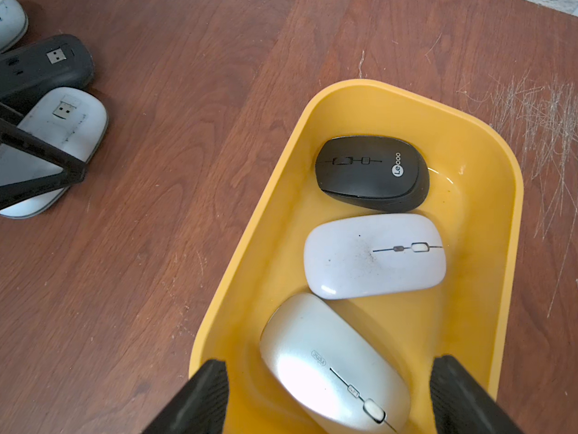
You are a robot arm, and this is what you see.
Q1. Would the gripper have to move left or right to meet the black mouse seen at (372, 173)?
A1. right

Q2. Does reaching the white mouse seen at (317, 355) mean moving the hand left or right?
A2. left

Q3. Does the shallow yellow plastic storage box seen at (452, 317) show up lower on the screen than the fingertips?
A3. no

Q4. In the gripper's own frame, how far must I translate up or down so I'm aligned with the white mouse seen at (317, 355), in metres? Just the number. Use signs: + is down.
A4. 0.090

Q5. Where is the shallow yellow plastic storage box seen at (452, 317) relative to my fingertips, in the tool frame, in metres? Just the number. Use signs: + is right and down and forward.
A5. [0.091, 0.091, 0.111]

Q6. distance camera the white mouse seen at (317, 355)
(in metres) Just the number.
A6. 0.205

